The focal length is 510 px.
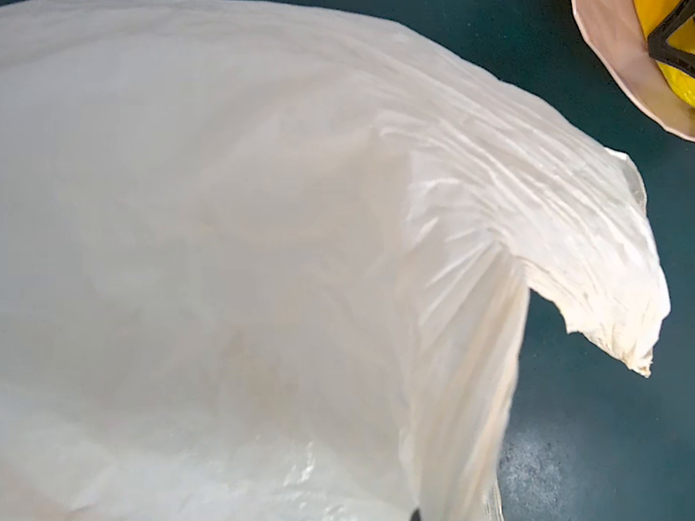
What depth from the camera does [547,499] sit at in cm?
32.2

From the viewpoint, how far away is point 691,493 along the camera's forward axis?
0.336 meters

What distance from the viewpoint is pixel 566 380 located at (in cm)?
32.4

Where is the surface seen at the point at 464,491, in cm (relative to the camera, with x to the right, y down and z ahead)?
(2.1, 3.8, 8.7)

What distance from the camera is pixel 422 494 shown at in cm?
9.1

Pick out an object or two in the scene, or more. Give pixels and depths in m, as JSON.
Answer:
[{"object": "pink bowl", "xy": [593, 20], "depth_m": 0.283}]

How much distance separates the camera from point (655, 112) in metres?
0.272

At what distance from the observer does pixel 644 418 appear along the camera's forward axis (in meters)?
0.332

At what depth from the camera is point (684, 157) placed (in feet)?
1.104

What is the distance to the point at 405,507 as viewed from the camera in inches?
10.12
